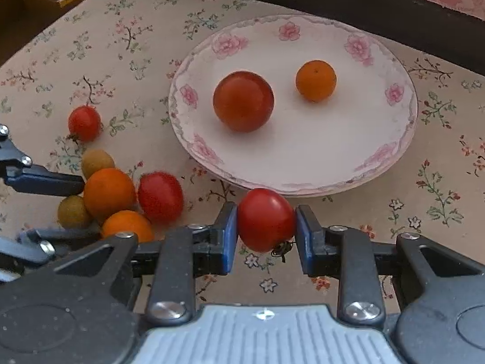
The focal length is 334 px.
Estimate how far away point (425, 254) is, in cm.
8.0
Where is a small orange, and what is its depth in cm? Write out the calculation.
Location: (316, 80)
Opposite edges: (301, 66), (331, 96)
Apparent span = √((331 − 301)² + (96 − 66)²) = 42 px
Physical span ≈ 3.2 cm
Distance from the camera = focal length × physical span / apparent span = 334 × 3.2 / 42 = 25.4 cm
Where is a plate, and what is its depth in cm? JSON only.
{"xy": [398, 153], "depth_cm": 19.7}
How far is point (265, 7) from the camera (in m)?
0.360
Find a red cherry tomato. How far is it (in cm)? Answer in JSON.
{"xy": [266, 219], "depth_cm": 13.4}
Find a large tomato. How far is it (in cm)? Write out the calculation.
Location: (244, 100)
Opposite edges: (224, 77), (263, 125)
Apparent span = √((263 − 224)² + (125 − 77)²) = 62 px
Physical span ≈ 4.3 cm
Distance from the camera = focal length × physical span / apparent span = 334 × 4.3 / 62 = 23.2 cm
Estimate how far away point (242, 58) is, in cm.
28.9
